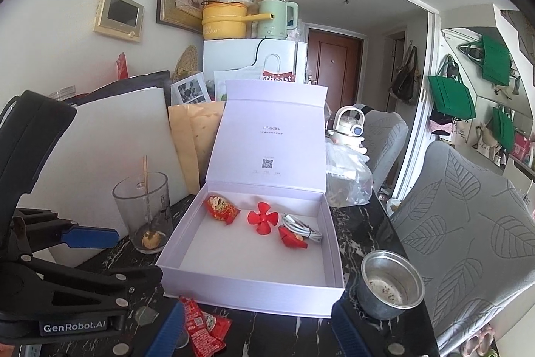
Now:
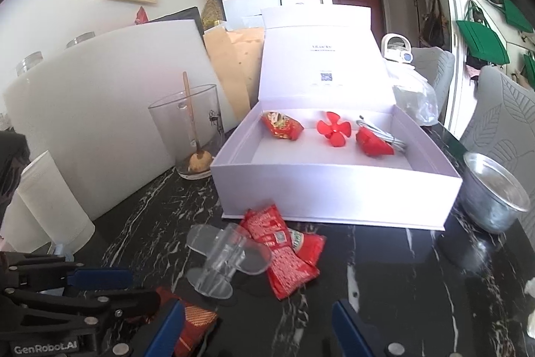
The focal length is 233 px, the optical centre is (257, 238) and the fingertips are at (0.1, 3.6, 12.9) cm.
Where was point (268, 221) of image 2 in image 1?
[190, 310]
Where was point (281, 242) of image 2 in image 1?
[199, 325]
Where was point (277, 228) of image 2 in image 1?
[196, 315]
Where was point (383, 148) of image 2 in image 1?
[298, 243]
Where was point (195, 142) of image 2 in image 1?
[148, 217]
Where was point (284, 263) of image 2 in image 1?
[202, 340]
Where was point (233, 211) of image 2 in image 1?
[171, 293]
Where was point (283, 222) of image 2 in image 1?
[201, 310]
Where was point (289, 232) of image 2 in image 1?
[206, 317]
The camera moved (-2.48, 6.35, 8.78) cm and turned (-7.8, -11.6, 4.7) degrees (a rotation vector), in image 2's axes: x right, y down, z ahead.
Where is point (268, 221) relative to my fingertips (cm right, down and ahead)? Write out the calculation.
Same point in image 1: (190, 310)
Lens distortion: too large to triangulate
Depth by eye ≈ 18.9 cm
Right of the camera = (x − centre x) × depth ÷ focal length = (268 − 257) × 18.9 ÷ 233 = 0.9 cm
Down from the camera = (y − centre y) × depth ÷ focal length = (221 − 238) × 18.9 ÷ 233 = -1.4 cm
From the fingertips = (right, down, depth) − fingertips = (0.9, -1.4, 18.9) − (0.1, 3.6, 12.9) = (0.8, -5.0, 6.0) cm
Between the fingers? no
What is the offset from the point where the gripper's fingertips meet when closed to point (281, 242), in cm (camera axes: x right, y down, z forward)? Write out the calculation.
Same point in image 1: (199, 325)
Lens distortion: too large to triangulate
Depth by eye ≈ 18.0 cm
Right of the camera = (x − centre x) × depth ÷ focal length = (281 − 257) × 18.0 ÷ 233 = 1.9 cm
Down from the camera = (y − centre y) × depth ÷ focal length = (242 − 238) × 18.0 ÷ 233 = 0.3 cm
From the fingertips = (right, down, depth) − fingertips = (1.9, 0.3, 18.0) − (0.1, 3.6, 12.9) = (1.8, -3.3, 5.1) cm
Between the fingers? no
